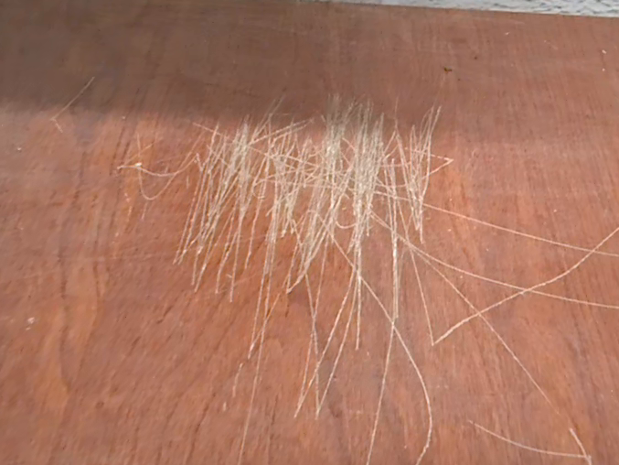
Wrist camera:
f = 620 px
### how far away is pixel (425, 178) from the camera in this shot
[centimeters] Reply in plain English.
The depth of pixel (425, 178) is 29.8 cm.

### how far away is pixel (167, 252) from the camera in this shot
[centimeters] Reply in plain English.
The depth of pixel (167, 252) is 26.8 cm.

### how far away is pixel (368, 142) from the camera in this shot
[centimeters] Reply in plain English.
The depth of pixel (368, 142) is 31.8 cm.

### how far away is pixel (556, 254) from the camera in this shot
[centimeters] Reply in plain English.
The depth of pixel (556, 254) is 26.3 cm.

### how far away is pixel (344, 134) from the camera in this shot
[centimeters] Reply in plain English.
The depth of pixel (344, 134) is 32.3 cm.

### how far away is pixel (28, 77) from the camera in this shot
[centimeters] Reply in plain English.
The depth of pixel (28, 77) is 36.1 cm.

